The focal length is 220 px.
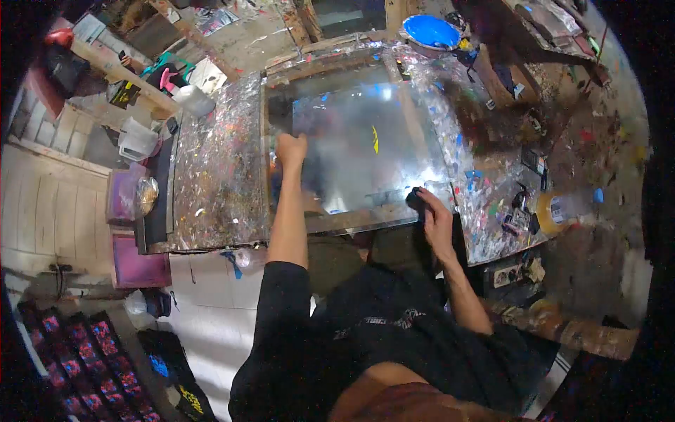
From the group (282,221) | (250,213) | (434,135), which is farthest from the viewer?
(250,213)

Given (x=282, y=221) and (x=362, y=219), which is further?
(x=362, y=219)

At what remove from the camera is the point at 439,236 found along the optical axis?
39.8 centimetres

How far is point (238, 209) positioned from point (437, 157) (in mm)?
559

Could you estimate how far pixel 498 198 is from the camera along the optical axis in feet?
1.394

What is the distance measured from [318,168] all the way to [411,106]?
0.310m

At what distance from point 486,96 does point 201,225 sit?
97.8cm

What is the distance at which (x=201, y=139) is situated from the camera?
25.95 inches

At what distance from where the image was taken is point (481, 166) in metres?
0.451

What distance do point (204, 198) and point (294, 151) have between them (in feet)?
1.247

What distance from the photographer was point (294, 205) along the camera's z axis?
42.3 cm

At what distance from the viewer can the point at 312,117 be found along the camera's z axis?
0.583 meters

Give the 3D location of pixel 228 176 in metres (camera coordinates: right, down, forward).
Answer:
(-0.307, -0.100, 0.604)

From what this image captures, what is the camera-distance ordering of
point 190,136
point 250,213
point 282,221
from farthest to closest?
point 190,136
point 250,213
point 282,221

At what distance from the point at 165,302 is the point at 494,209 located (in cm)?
199.8

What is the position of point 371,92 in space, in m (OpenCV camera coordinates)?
(0.120, -0.333, 0.544)

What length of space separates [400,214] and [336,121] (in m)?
0.303

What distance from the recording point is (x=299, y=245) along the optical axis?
0.399 m

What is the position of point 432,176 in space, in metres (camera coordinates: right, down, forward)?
(0.250, -0.081, 0.483)

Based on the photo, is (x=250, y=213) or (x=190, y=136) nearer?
(x=250, y=213)

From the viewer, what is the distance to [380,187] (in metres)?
0.511

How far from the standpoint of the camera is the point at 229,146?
24.74 inches

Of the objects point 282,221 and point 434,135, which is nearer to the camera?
point 282,221
